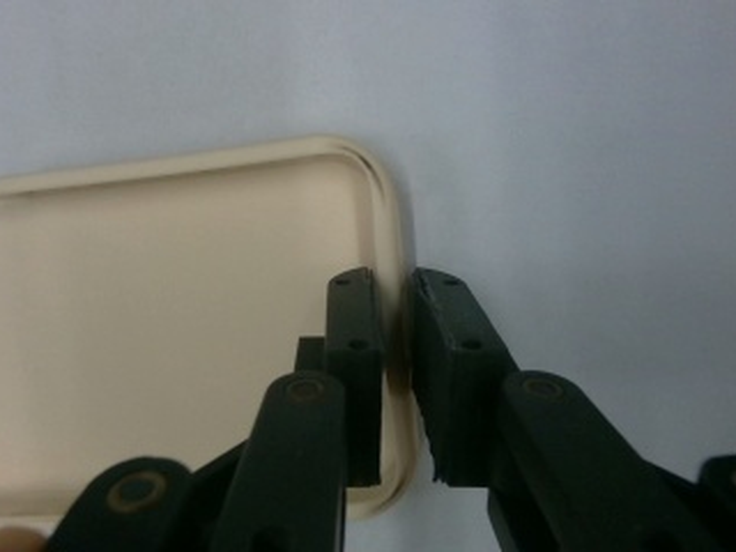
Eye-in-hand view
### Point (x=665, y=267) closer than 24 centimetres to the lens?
Yes.

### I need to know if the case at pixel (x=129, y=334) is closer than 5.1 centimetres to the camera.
No.

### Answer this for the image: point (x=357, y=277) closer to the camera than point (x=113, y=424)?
Yes.

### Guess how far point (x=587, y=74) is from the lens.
About 10.3 centimetres.

